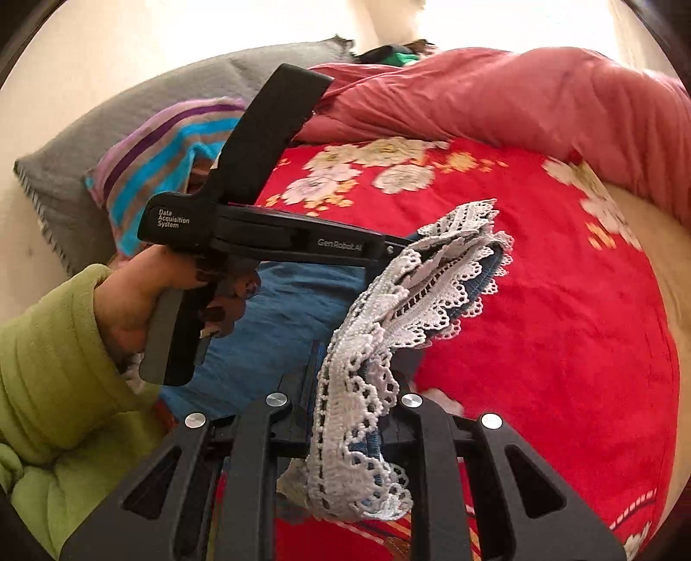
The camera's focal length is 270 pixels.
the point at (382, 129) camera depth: 60.7 cm.
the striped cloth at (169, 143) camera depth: 55.8 cm.
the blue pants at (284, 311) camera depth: 25.0 cm.
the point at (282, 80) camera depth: 10.0 cm.
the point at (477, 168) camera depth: 39.2 cm.
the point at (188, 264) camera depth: 11.2 cm.
